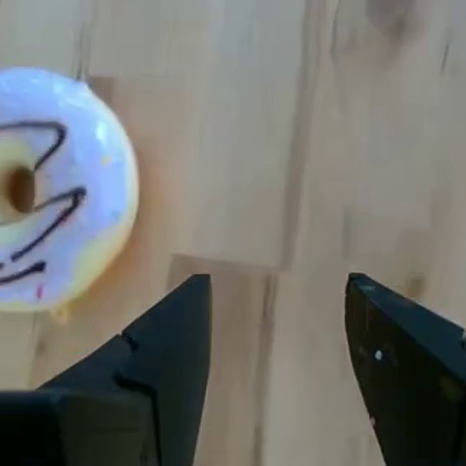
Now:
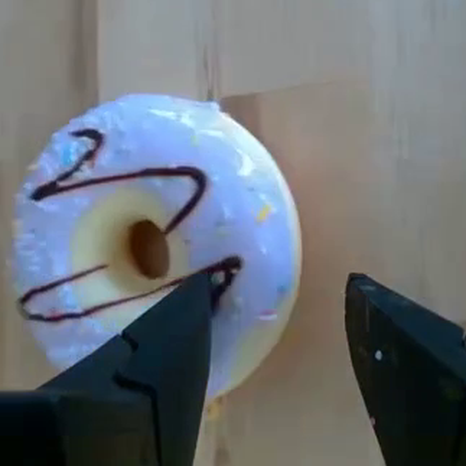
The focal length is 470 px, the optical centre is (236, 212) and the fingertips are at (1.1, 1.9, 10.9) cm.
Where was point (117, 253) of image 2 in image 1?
out of view
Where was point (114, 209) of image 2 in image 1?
out of view
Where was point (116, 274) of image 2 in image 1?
out of view
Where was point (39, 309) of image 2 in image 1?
out of view
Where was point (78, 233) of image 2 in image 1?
out of view
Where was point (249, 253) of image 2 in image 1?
[93, 186]
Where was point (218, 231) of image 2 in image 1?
[71, 170]
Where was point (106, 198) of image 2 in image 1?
out of view
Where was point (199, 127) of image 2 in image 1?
[67, 95]
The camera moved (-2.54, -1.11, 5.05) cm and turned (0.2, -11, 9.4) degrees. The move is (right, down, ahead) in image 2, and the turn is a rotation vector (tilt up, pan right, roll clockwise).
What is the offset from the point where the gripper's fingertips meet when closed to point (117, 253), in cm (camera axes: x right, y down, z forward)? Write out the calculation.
In image 1: out of view, so can't triangulate
Depth by eye ≈ 12.3 cm
Right of the camera = (x − centre x) × depth / focal length = (117 − 236) × 12.3 / 470 = -3.1 cm
Down from the camera = (y − centre y) × depth / focal length = (253 − 212) × 12.3 / 470 = 1.1 cm
From the fingertips = (right, down, depth) − fingertips = (-3.1, 1.1, 12.3) − (1.1, 1.9, 10.9) = (-4.2, -0.8, 1.4) cm
Between the fingers? no
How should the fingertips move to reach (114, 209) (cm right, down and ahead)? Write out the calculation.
In image 1: out of view, so can't triangulate
Depth by eye ≈ 11.8 cm
Right of the camera = (x − centre x) × depth / focal length = (114 − 236) × 11.8 / 470 = -3.1 cm
Down from the camera = (y − centre y) × depth / focal length = (209 − 212) × 11.8 / 470 = -0.1 cm
From the fingertips = (right, down, depth) − fingertips = (-3.1, -0.1, 11.8) − (1.1, 1.9, 10.9) = (-4.2, -2.0, 0.9) cm
Between the fingers? maybe
